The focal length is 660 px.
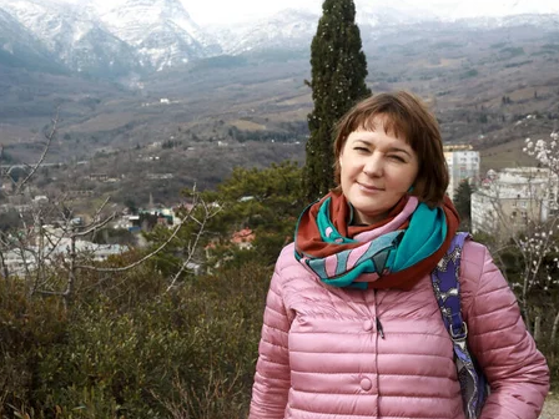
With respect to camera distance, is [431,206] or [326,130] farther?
[326,130]

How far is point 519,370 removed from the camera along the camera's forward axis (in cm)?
151

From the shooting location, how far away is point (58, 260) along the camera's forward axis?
5.39 metres

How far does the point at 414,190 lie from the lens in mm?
1633

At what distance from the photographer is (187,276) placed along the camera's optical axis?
12.0 metres

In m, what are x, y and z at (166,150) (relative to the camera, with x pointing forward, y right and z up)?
(72.99, -12.59, 6.61)

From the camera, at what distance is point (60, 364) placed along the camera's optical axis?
3411 millimetres

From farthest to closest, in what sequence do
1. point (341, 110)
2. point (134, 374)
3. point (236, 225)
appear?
1. point (236, 225)
2. point (341, 110)
3. point (134, 374)

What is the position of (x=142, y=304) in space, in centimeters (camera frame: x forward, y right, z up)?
(530, -111, -78)

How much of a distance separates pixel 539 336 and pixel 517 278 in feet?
11.3

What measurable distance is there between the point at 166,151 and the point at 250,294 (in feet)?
211

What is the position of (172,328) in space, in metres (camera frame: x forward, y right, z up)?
(4.68, -0.77, -0.86)

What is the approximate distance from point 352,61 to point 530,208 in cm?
503

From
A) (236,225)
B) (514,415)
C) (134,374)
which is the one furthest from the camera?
(236,225)

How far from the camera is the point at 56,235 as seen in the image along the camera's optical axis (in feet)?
17.1

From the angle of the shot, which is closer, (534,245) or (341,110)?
(534,245)

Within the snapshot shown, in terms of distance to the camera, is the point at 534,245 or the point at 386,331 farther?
the point at 534,245

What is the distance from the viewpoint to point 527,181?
11919 mm

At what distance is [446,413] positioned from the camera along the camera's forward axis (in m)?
1.49

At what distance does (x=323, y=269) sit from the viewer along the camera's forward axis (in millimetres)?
1546

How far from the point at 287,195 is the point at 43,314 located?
1487cm

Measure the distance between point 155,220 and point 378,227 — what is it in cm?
1814

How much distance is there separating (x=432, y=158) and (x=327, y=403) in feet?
2.09
